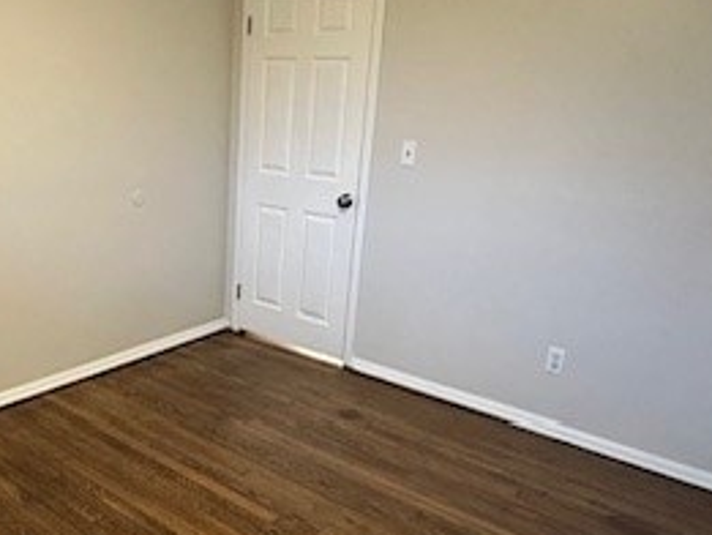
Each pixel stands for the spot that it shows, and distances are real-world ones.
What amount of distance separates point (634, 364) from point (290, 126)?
2.00 m

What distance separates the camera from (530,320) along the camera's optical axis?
3402 mm

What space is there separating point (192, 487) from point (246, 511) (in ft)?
0.84

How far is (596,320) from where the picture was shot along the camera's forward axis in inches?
128

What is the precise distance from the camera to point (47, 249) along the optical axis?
3.14 m

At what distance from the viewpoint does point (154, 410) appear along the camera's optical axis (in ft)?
10.4

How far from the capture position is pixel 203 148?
3.94 meters

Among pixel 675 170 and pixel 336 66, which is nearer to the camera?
pixel 675 170

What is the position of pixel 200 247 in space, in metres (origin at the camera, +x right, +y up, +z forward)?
(-0.96, 0.12, 4.08)

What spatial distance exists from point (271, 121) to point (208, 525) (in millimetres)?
2339

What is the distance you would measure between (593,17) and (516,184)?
0.69 metres

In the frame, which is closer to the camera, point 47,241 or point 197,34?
point 47,241

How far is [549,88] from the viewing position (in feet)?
10.6

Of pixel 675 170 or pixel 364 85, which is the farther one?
pixel 364 85

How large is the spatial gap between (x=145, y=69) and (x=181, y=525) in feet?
7.49

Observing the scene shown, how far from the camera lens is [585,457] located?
128 inches

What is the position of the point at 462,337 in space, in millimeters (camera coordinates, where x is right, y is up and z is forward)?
(458, -352, 3589)

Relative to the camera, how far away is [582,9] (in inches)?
122

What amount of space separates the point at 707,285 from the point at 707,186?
14.5 inches

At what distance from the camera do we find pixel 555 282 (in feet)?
10.9

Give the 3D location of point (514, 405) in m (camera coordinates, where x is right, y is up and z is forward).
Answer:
(0.68, -0.66, 3.50)
